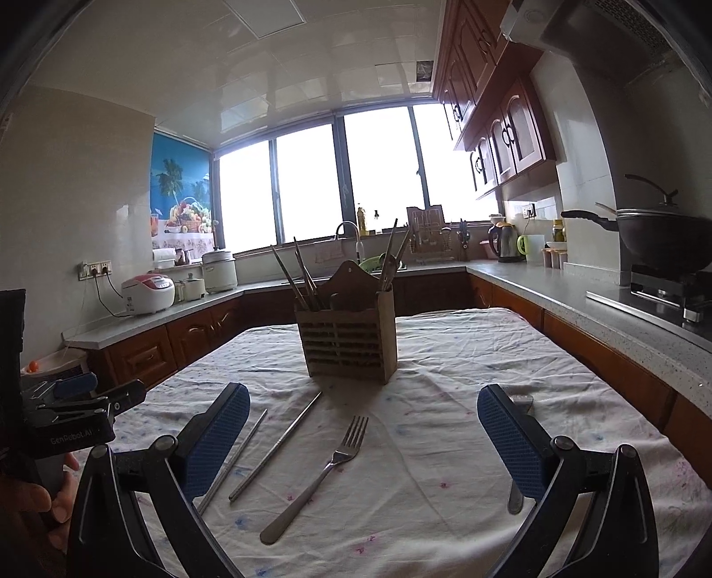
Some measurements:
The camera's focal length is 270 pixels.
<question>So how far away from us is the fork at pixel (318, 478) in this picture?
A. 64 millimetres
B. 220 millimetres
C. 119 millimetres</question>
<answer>B.</answer>
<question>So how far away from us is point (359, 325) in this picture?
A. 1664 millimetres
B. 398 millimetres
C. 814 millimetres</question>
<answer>B.</answer>
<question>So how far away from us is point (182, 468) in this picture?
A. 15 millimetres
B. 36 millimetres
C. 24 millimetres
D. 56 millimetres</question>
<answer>D.</answer>
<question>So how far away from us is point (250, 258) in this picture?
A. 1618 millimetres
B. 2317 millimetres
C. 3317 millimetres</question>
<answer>B.</answer>
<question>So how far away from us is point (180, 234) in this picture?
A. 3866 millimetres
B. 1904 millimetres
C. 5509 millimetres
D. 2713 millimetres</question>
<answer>B.</answer>
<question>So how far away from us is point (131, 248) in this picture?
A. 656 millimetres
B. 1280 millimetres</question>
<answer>B.</answer>
